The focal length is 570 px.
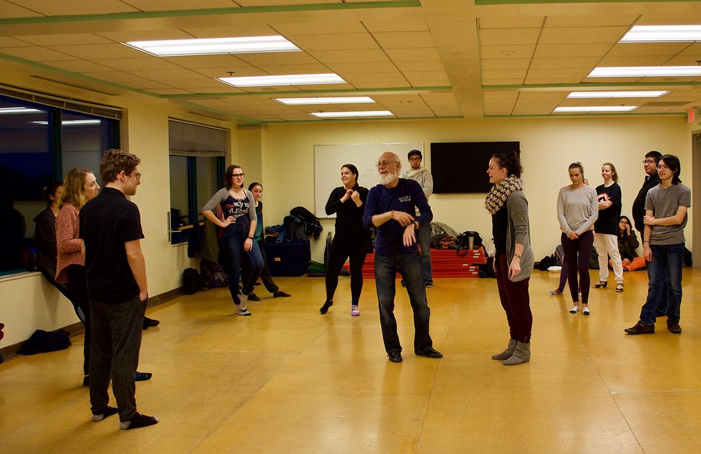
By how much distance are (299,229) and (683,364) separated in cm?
689

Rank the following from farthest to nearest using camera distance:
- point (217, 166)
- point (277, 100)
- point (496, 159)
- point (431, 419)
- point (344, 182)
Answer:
point (217, 166) → point (277, 100) → point (344, 182) → point (496, 159) → point (431, 419)

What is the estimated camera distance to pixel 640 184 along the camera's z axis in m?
9.72

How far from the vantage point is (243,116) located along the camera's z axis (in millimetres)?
9211

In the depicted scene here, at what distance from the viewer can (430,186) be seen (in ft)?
23.8

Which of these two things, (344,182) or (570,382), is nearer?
(570,382)

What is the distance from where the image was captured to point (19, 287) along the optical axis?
5.16 m

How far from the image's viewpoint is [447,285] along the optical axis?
821 cm

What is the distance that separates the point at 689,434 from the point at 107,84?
19.4 feet

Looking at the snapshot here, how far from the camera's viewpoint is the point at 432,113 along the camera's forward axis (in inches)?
369

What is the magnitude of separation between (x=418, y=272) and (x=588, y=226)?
2.37 m

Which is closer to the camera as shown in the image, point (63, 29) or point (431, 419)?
point (431, 419)

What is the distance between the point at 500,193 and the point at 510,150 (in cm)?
623

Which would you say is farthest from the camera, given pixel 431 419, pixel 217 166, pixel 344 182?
pixel 217 166

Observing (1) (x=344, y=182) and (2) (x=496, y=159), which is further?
(1) (x=344, y=182)

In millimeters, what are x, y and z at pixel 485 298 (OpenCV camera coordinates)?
(1689, 891, 7105)

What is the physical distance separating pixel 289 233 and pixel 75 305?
5.82 metres

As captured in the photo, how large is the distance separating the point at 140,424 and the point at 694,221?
9447mm

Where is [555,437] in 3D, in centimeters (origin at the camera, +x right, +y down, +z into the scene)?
(106, 109, 294)

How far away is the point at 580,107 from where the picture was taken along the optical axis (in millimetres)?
8859

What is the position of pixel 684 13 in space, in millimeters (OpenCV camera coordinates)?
(2301, -1470, 3920)

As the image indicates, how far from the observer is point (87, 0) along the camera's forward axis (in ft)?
11.9

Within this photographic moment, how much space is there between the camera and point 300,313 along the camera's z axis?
21.0 ft
